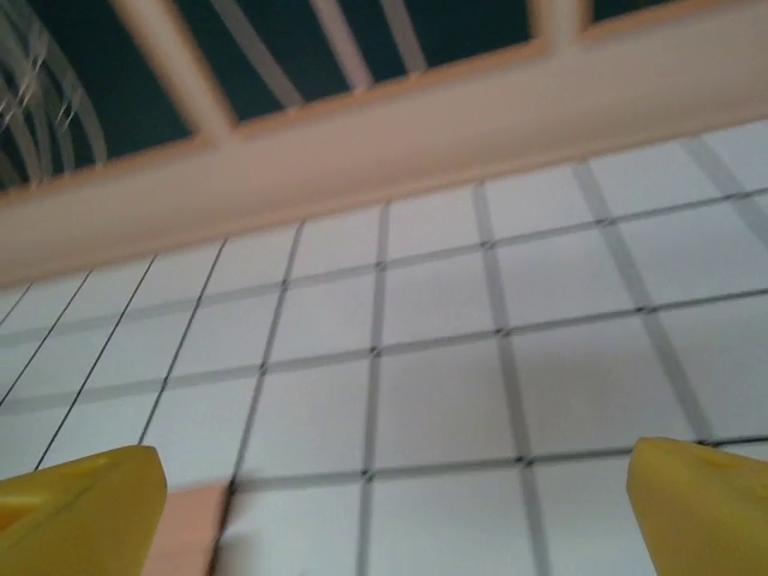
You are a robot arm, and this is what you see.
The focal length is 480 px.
In end-effector terms, how much left/right and up/down until the tool tip points at the paper box at column 186, row 528? (in cm) Answer: left by 13.7 cm; down by 21.4 cm
How far does the hand have to reach forward to get level with the paper box at column 186, row 528? (in cm) Answer: 14.6 cm
